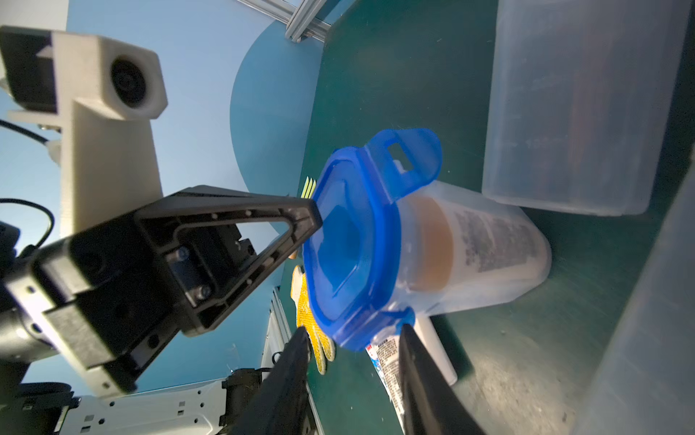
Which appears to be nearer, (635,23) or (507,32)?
(635,23)

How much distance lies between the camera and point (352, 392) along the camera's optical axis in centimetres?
33.8

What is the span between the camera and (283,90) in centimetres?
65.4

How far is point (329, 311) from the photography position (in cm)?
12.0

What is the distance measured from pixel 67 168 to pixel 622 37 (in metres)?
0.244

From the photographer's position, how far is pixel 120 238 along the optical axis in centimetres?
10.6

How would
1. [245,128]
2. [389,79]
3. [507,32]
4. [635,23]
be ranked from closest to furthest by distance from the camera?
[635,23] < [507,32] < [389,79] < [245,128]

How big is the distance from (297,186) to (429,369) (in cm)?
68.6

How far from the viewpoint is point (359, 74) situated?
1.463ft

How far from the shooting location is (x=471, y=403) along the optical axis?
19.7 cm

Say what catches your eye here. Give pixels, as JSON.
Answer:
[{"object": "clear jar", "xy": [500, 264]}, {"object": "blue lid", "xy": [338, 245]}]

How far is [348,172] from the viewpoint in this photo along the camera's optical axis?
0.120 m

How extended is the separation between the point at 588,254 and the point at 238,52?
0.715 metres

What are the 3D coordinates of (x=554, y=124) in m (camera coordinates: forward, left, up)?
(0.116, -0.098, 0.035)

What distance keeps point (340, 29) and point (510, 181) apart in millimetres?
569

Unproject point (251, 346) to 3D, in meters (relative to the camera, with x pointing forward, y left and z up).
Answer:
(0.792, 0.315, -0.432)

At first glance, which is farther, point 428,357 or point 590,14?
point 590,14

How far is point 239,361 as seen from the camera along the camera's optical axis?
788 millimetres
